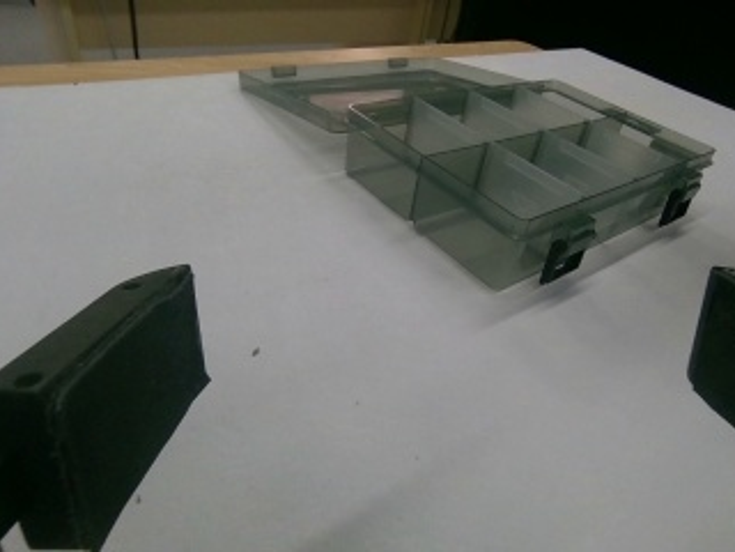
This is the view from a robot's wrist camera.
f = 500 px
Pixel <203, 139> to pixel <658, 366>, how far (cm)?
27.9 centimeters.

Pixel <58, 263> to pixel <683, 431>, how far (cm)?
26.2 centimeters.

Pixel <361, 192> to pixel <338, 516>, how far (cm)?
18.4 centimeters.

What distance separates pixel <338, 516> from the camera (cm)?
14.7 centimeters.

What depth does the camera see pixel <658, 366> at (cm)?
21.1 centimeters.

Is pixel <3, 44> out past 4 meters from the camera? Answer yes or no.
No.

